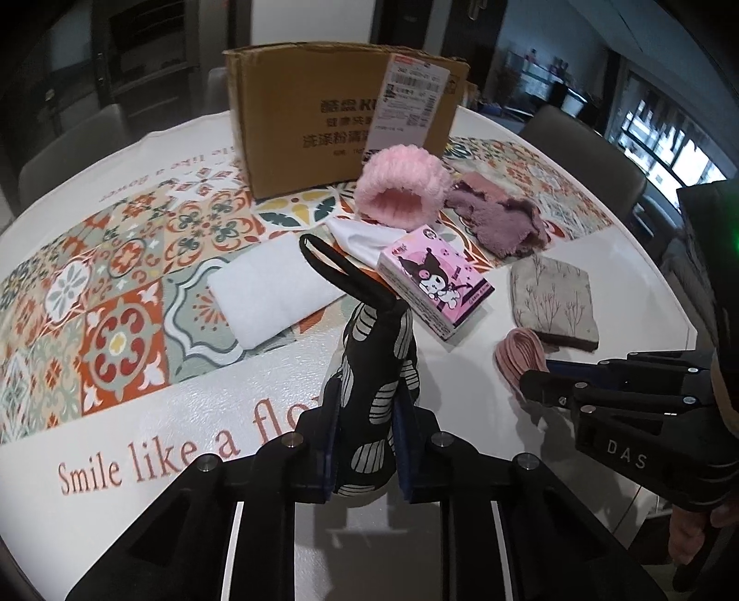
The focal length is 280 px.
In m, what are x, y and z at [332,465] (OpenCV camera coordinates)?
(-0.009, 0.042, 0.070)

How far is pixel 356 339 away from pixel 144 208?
323mm

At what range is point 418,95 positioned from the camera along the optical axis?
8.51 inches

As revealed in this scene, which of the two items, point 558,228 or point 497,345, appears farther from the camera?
point 558,228

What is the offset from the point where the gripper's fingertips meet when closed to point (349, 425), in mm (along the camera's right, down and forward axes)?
(-5, 2, -41)

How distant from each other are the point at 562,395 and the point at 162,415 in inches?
8.94

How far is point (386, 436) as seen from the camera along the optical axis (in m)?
0.094

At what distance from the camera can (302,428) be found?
3.23 inches

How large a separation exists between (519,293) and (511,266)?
4.8 centimetres

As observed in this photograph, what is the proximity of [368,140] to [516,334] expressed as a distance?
22.2 centimetres

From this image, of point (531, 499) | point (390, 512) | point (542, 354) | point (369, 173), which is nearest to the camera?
point (531, 499)

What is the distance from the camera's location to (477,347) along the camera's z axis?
187mm

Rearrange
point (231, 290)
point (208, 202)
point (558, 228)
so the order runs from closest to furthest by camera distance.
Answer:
point (231, 290)
point (208, 202)
point (558, 228)

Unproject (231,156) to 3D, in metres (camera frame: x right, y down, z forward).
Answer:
(-0.181, -0.211, 0.307)

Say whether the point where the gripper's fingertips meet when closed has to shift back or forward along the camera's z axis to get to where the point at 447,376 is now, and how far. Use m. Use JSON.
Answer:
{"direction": "forward", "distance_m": 0.043}

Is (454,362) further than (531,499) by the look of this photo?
Yes

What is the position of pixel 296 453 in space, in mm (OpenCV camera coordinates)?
(-19, 37, 68)

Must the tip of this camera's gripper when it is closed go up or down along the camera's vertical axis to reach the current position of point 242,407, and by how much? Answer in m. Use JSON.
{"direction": "down", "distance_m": 0.019}

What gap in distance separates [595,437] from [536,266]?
6.63 inches

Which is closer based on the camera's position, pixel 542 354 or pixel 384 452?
pixel 384 452

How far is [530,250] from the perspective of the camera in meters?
0.261

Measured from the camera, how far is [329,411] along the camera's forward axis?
3.42 inches

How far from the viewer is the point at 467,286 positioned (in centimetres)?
18.0

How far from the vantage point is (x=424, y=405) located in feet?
0.528

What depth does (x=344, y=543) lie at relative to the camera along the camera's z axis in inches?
4.42

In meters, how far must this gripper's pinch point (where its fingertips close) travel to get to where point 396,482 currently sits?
0.059

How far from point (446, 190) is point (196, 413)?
250 mm
